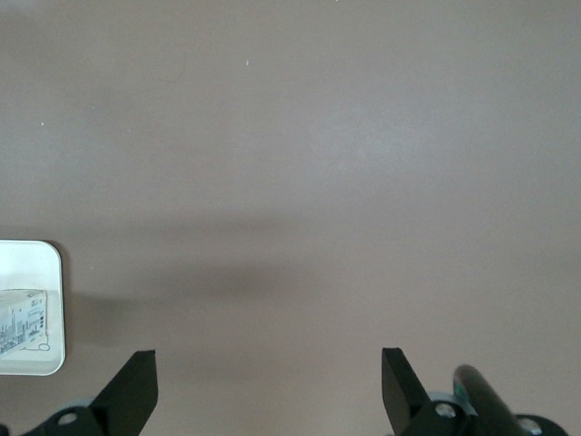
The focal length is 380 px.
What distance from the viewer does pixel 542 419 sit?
96 mm

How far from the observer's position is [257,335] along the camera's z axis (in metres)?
0.60

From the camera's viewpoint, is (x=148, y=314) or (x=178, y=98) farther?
(x=148, y=314)

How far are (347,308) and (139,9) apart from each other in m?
0.54

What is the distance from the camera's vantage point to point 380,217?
1.864 ft

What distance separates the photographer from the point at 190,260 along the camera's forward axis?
58.9cm

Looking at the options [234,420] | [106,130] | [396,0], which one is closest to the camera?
[396,0]

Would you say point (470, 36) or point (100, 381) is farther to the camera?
point (100, 381)

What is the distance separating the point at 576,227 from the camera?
21.87 inches

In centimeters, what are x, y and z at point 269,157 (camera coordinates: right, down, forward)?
(-3.1, -9.0, 56.6)

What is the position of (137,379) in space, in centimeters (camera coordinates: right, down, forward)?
(-5.3, 5.6, 13.2)

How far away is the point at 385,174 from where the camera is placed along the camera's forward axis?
1.840ft

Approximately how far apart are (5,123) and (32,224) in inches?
6.19

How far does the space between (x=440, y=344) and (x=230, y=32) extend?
0.56 metres

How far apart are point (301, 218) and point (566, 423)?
1.726 ft

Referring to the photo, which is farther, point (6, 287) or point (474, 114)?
point (6, 287)

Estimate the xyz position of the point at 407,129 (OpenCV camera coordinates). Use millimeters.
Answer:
(171, -128, 552)

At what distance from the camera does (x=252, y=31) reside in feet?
1.80

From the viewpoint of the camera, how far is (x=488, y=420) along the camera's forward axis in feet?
0.34

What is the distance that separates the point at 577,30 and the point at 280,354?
639mm

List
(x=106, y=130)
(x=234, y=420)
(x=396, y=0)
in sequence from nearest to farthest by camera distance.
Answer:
(x=396, y=0) → (x=106, y=130) → (x=234, y=420)

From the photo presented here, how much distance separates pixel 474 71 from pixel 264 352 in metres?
0.52

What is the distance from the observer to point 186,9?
54.8cm
